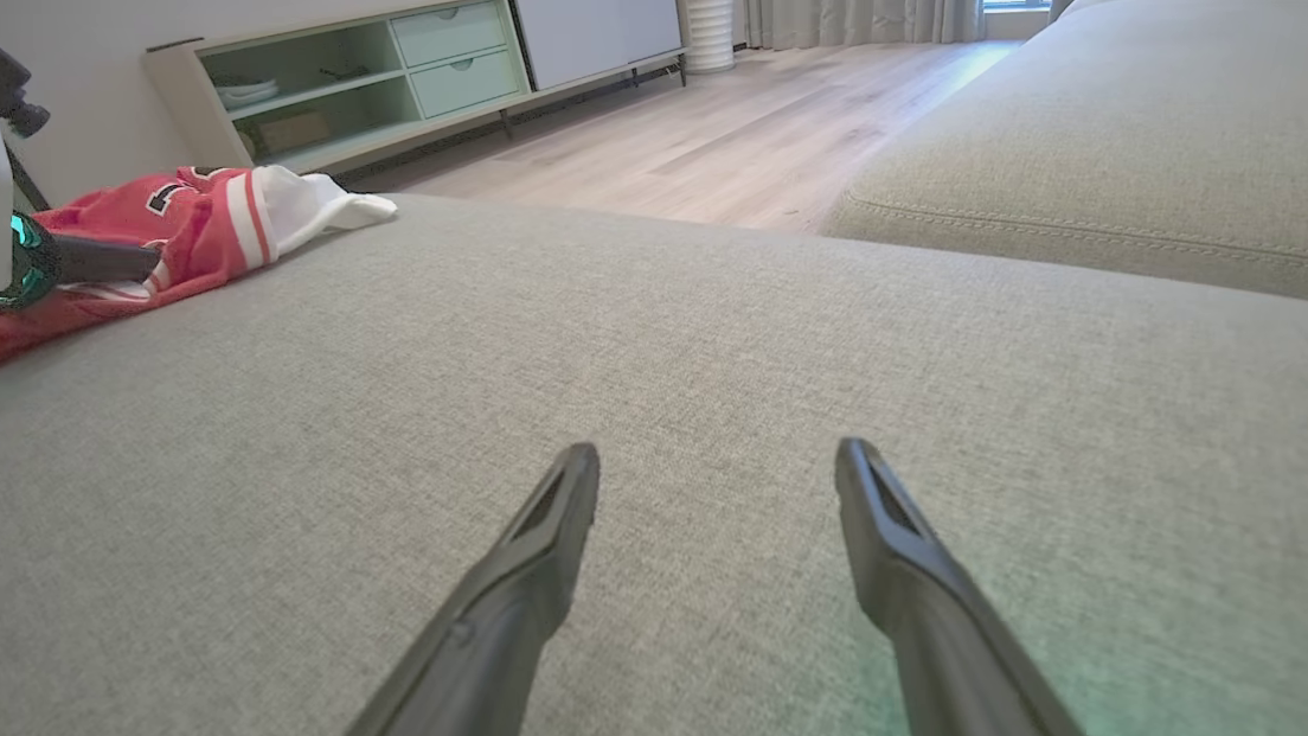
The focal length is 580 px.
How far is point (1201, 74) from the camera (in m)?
0.479
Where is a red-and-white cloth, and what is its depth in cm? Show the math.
Pixel: (225, 218)
Opposite edges: (129, 182), (174, 301)
Apparent size = sqrt((174 - 129)**2 + (301 - 182)**2) = 127 px
Real size ~ 6.7 cm
Depth = focal length * real size / apparent size = 580 * 6.7 / 127 = 30.6 cm
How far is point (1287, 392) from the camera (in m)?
0.144
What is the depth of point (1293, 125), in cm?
36.2
